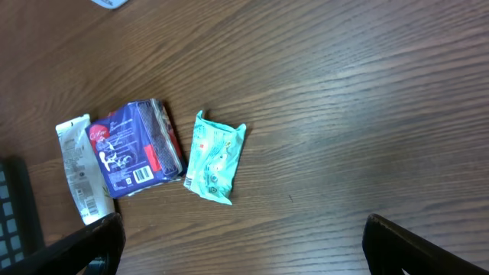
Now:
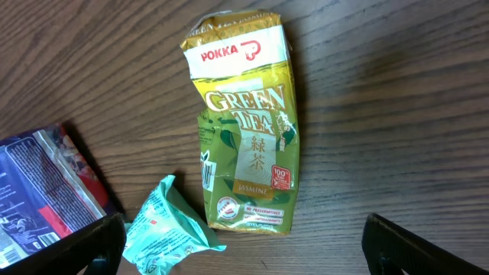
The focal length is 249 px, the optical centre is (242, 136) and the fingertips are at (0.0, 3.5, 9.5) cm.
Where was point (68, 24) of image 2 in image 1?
[183, 39]
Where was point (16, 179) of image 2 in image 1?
[137, 124]
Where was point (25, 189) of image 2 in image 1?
[140, 131]
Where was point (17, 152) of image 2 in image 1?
[142, 107]
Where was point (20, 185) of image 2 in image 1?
[138, 128]
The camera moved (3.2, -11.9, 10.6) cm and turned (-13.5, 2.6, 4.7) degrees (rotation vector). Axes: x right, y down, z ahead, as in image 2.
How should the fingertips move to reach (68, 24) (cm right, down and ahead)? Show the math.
Same point in image 1: (183, 39)
Lens distortion: small
Corrected for the turn = (183, 39) rotated by (13.5, -2.6, -4.7) degrees = (151, -32)
Parallax in x = 151 - 68 = 83 px
Pixels from centre = 151 - 242 = -91 px
Depth = (focal length × move right - pixels from centre × move ahead) / parallax = (249 × 3.2 - (-91) × 10.6) / 83 = (796.8 - (-964.6)) / 83 = 1761.4 / 83 = 21.2 cm
Right of the camera ≈ -15.0 cm
Down from the camera ≈ -9.6 cm
Offset = (right, down, depth) - fingertips = (-15.0, -9.6, 21.2) - (0.0, 3.5, 9.5) = (-15.0, -13.1, 11.7) cm
If I closed now, would that point be between the fingertips? no
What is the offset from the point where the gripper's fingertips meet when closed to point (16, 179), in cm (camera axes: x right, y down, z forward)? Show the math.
Same point in image 1: (137, 124)
Lens distortion: small
Corrected for the turn = (137, 124) rotated by (13.5, -2.6, -4.7) degrees = (116, 72)
Parallax in y = 72 - 179 = -107 px
Pixels from centre = 72 - 136 = -64 px
Depth = (focal length × move down - pixels from centre × move ahead) / parallax = (249 × (-11.9) - (-64) × 10.6) / (-107) = (-2963.1 - (-678.4)) / (-107) = -2284.7 / (-107) = 21.4 cm
Right of the camera ≈ -19.7 cm
Down from the camera ≈ 3.7 cm
Offset = (right, down, depth) - fingertips = (-19.7, 3.7, 21.4) - (0.0, 3.5, 9.5) = (-19.7, 0.2, 11.9) cm
If I closed now, would that point be between the fingertips? no
